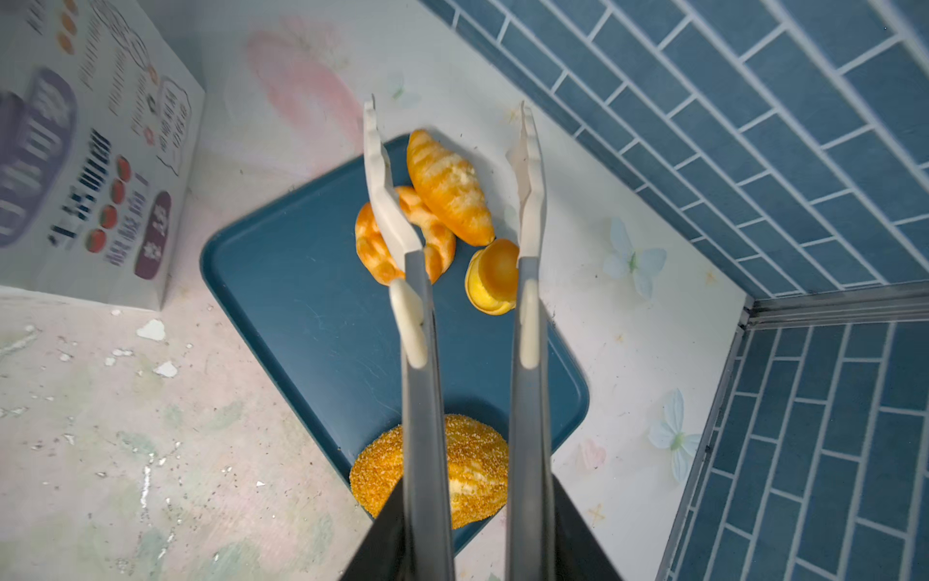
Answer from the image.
**Using the usual image convention with the origin at the top-left corner, which has a greater row index: the croissant seen at (443, 176) or the yellow bun seen at (479, 452)?**
the yellow bun

**When the dark blue tray seen at (305, 303) is dragged toward the photo's centre, which side of it leads, right or left?**
right

**If you ran np.fliplr on the photo, which side would the dark blue tray seen at (305, 303) appear on, left or right?**
right

